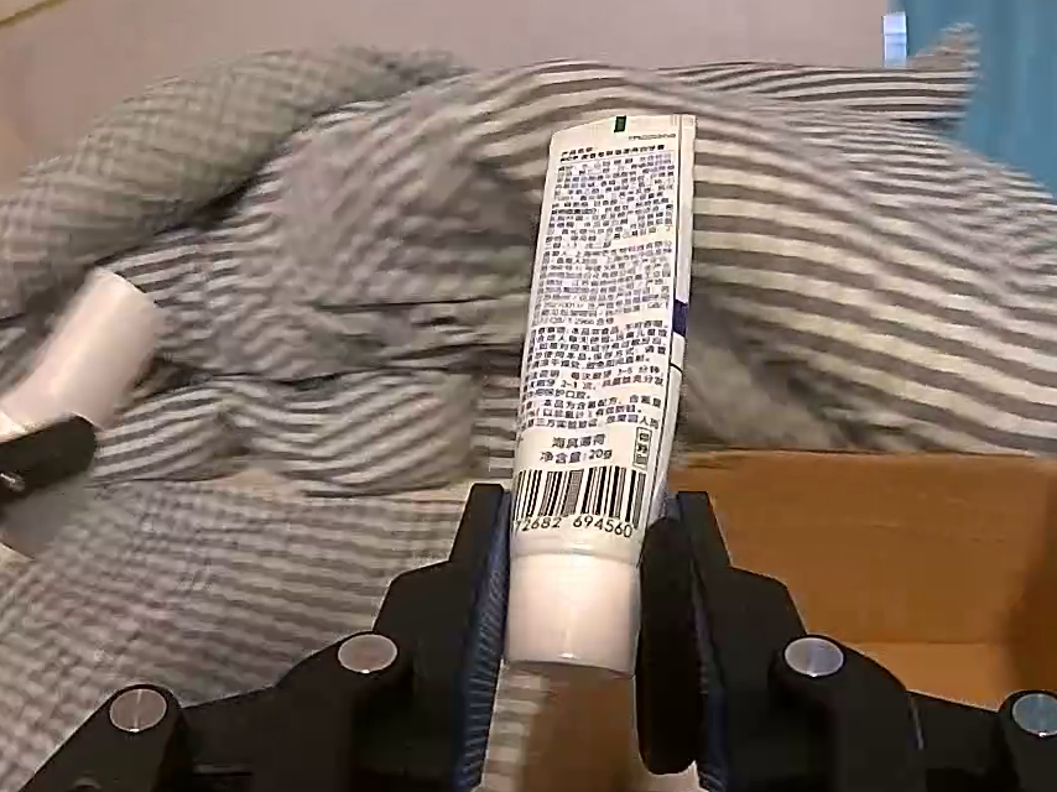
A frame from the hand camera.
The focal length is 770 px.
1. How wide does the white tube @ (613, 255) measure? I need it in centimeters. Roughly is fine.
3 cm
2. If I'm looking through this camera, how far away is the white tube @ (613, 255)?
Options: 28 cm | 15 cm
15 cm
